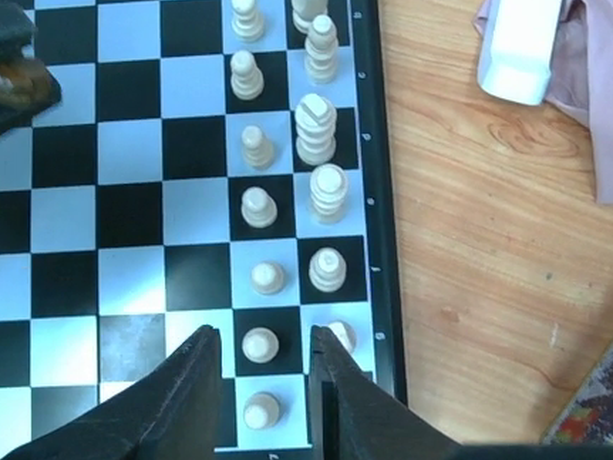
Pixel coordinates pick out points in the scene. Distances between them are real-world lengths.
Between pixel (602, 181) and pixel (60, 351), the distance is eleven inches.
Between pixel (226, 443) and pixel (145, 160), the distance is five inches.
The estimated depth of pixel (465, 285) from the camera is twelve inches.
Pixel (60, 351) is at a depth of eleven inches.
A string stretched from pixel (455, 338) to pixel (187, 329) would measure five inches.
